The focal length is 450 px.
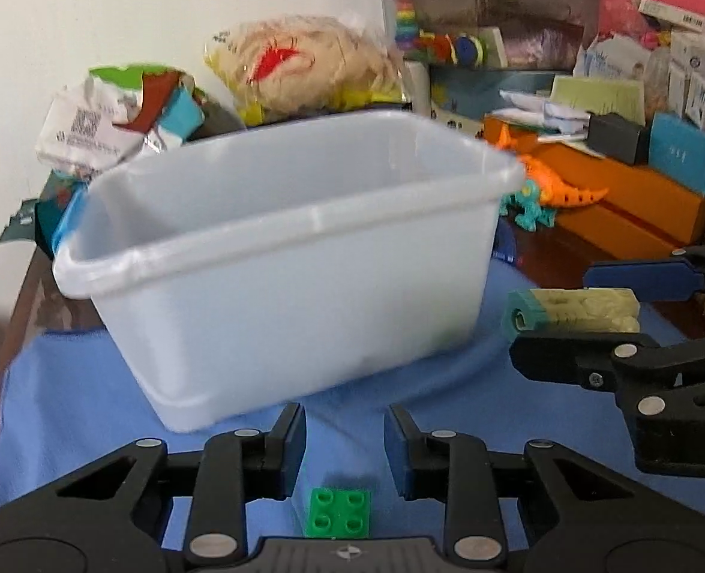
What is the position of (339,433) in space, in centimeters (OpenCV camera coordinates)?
(-0.8, 8.8, 25.8)

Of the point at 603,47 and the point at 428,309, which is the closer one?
the point at 428,309

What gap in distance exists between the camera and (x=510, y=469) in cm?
8.9

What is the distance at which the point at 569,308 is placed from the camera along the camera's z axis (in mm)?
154

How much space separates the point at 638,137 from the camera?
355mm

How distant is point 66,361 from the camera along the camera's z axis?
32.0cm

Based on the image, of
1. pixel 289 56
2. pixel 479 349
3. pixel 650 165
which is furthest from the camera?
pixel 289 56

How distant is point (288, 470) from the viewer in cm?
10.1

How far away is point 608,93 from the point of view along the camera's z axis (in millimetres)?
453

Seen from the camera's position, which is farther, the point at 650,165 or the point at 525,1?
the point at 525,1

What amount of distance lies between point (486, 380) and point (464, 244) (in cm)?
9.4

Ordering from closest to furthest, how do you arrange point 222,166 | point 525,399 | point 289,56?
point 525,399 → point 222,166 → point 289,56

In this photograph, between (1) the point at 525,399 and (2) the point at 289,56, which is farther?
(2) the point at 289,56

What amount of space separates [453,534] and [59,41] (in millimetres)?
747

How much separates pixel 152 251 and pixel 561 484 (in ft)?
0.58

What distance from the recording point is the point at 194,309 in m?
0.21

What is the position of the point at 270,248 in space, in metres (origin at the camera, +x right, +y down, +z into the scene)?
(-0.039, -0.018, 0.212)

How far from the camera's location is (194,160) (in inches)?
12.86

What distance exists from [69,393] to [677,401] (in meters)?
0.36

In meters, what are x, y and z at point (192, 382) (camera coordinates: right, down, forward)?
(-0.092, 0.055, 0.242)

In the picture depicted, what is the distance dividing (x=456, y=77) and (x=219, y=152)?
1.587ft

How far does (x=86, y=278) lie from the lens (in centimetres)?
17.6

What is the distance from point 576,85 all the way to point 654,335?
14.65 inches
